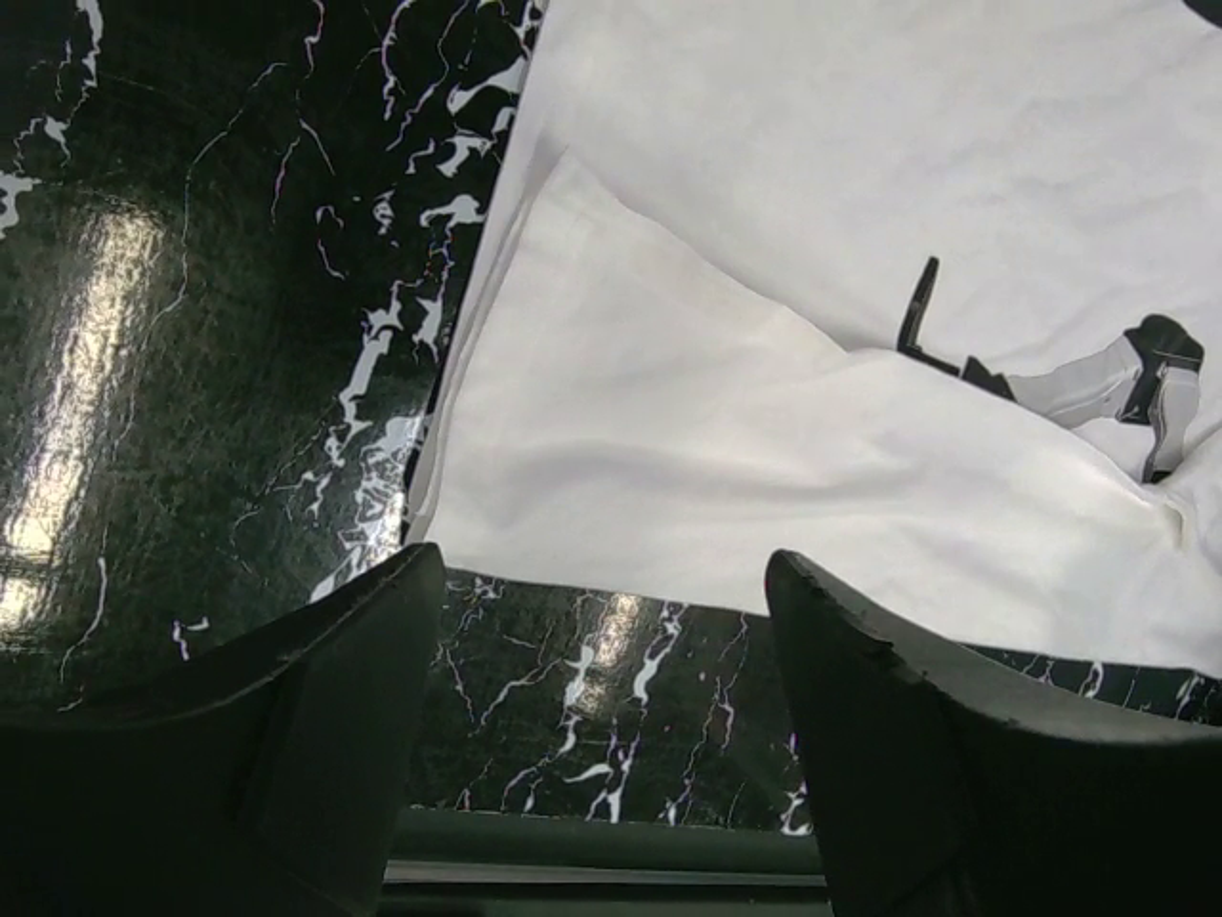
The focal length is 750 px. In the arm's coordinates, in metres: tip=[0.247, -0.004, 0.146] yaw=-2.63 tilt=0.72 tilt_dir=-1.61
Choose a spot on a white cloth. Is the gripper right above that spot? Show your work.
White cloth: at (659, 428)
Where the gripper would land: (454, 427)
Error right in the image ≈ 0.079 m
Error up in the image ≈ -0.005 m
Image right, in the arm's axes = (cos(yaw), sin(yaw)) = (cos(-2.63), sin(-2.63)) = (-0.872, -0.490)
Image up, in the arm's axes = (-sin(yaw), cos(yaw)) = (0.490, -0.872)
Move = error right × image right + error up × image up = 0.079 × (-0.872, -0.490) + (-0.005) × (0.490, -0.872) = (-0.071, -0.034) m
New position = tip + move = (0.247, -0.004) + (-0.071, -0.034) = (0.176, -0.038) m
Distance to move = √((-0.071)² + (-0.034)²) = 0.079 m
Lined up (within 0.02 m)? 0.079 ≥ 0.02, so no
